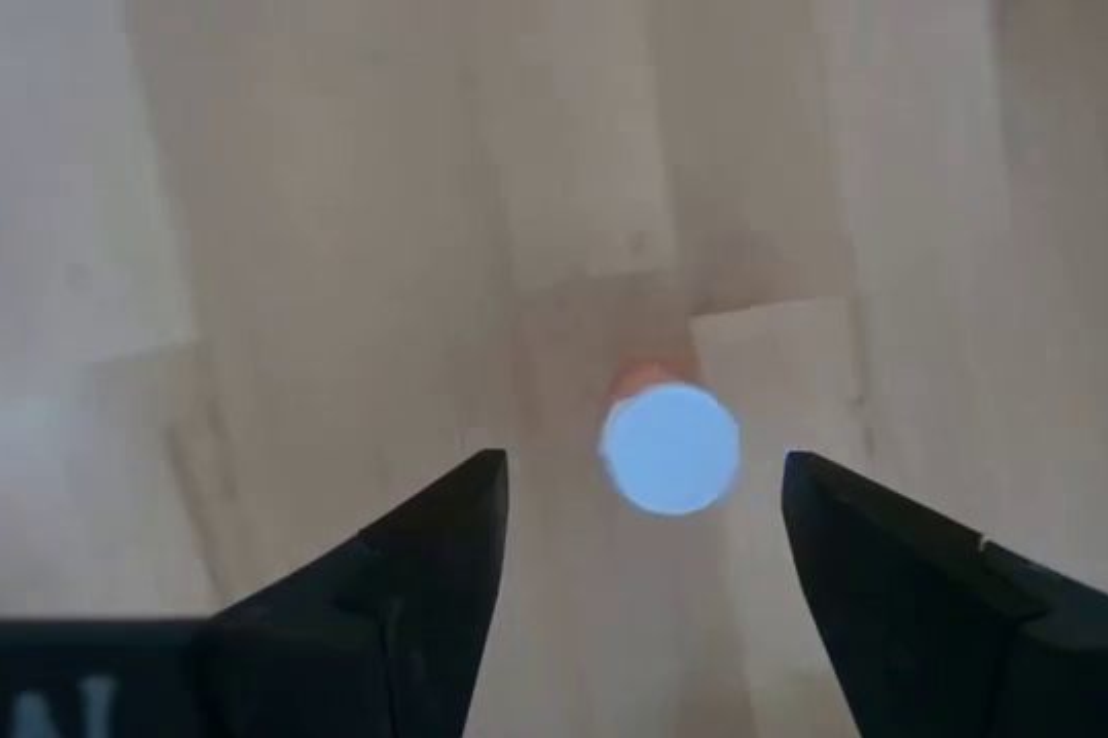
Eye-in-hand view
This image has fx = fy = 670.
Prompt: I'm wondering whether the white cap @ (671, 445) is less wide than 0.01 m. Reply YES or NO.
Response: NO

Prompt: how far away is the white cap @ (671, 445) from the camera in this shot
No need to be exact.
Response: Around 13 cm

